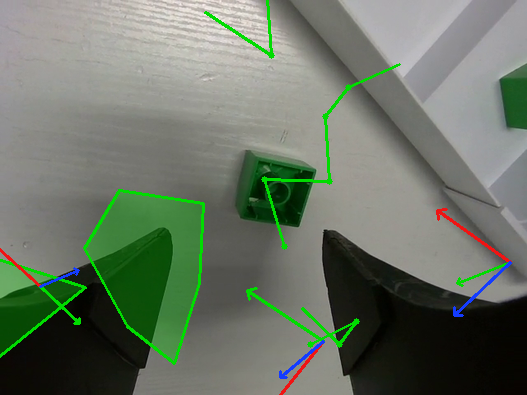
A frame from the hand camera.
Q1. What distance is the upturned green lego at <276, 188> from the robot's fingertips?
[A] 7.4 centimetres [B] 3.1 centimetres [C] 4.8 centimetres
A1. B

